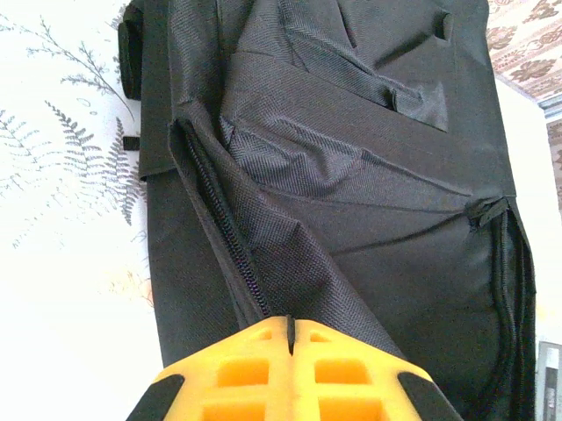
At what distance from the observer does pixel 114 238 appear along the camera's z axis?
0.231m

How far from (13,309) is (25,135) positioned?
10.6cm

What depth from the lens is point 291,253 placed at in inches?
5.42

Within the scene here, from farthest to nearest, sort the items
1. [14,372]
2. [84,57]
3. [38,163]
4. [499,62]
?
[499,62] → [84,57] → [38,163] → [14,372]

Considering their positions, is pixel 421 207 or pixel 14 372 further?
pixel 421 207

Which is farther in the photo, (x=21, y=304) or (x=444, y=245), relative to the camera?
(x=444, y=245)

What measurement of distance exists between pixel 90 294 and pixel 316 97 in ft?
0.607

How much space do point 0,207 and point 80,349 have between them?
98 mm

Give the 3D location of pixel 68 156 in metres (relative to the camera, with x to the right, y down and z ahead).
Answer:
(-0.143, -0.036, 0.225)

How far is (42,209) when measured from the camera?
21.2 cm

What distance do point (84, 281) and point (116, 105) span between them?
12.5 cm

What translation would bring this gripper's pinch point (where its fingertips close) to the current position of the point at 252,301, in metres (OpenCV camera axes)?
(-0.013, -0.002, 0.028)

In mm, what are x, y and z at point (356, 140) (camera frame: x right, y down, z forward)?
(42, -41, 197)

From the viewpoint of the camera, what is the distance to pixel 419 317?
0.864 feet

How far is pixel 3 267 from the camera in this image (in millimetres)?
197

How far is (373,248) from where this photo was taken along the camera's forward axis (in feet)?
0.793

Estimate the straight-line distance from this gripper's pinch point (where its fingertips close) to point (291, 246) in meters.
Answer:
0.049

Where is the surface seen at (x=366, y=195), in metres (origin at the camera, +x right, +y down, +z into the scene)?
(0.054, -0.010, 0.223)

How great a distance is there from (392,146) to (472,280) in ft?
0.545

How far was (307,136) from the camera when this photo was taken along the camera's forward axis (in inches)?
6.90

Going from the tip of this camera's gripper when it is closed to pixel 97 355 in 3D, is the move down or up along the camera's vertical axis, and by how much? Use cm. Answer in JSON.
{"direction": "down", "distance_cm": 5.7}

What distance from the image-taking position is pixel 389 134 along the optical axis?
0.730ft

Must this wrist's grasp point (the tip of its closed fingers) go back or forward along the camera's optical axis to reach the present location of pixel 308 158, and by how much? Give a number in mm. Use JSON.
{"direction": "forward", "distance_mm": 84}

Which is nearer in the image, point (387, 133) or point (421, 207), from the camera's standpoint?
point (387, 133)

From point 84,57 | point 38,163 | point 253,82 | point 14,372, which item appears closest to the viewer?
point 253,82

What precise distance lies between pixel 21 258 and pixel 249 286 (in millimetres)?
164

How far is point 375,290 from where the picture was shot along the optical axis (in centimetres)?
24.0
